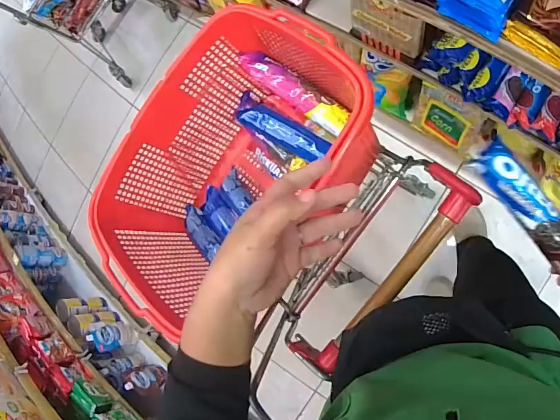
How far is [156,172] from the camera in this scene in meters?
0.625

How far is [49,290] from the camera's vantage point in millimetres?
1371

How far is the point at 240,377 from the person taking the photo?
12.29 inches

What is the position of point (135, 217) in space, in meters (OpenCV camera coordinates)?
(-0.222, 0.013, 0.617)

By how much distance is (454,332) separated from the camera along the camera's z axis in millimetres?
366

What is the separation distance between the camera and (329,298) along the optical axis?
3.517 ft

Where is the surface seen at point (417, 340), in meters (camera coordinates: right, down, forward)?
(0.124, 0.126, 0.371)

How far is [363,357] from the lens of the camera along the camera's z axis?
38.6cm

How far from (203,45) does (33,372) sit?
930 mm

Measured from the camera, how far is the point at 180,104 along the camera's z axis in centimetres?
58.9

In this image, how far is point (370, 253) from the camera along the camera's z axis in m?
1.116

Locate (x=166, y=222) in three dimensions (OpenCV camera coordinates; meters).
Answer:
(-0.185, 0.020, 0.671)

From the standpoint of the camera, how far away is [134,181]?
601 mm
